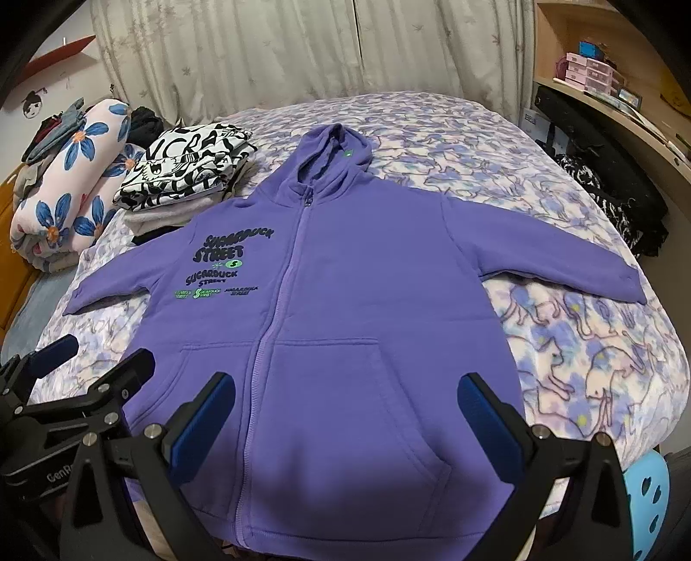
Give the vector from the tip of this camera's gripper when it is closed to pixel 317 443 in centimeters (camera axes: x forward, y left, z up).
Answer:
(6.8, 2.5, -8.7)

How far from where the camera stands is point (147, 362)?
119 mm

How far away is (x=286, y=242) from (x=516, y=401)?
14.35 inches

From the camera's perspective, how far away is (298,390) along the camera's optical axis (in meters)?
0.23

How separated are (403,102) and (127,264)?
1097 mm

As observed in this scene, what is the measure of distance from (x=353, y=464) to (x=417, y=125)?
2.800 feet

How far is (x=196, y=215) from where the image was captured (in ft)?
1.53

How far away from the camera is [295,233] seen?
0.40m

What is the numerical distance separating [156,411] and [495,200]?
632 mm

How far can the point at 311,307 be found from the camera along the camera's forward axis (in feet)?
1.01

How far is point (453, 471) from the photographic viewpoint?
16.4 centimetres

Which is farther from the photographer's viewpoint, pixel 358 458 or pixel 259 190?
pixel 259 190

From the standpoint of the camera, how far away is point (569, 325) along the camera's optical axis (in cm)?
24.4

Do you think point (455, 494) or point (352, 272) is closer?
point (455, 494)

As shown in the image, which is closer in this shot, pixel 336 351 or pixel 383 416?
pixel 383 416

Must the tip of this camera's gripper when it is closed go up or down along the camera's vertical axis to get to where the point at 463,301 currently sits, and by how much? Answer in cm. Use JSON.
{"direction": "up", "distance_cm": 3.1}

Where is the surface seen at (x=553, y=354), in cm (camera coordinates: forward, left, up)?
(22.7, -23.4, -6.5)

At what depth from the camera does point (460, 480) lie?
15.8 cm

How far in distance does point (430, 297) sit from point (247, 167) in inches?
23.26

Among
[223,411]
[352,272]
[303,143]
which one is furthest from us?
[303,143]

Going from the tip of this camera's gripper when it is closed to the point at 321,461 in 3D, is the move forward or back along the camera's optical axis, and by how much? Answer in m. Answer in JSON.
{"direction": "forward", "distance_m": 0.057}

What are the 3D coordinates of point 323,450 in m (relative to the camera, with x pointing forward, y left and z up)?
(0.192, 0.019, -0.127)

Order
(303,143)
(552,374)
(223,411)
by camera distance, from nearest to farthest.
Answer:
(223,411) → (552,374) → (303,143)

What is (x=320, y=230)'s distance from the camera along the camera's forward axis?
39.9 cm

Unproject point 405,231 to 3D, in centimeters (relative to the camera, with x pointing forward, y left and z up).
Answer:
(37.3, -8.7, 9.5)

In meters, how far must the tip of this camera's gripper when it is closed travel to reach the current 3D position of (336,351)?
0.13

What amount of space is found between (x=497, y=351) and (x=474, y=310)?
6.2 centimetres
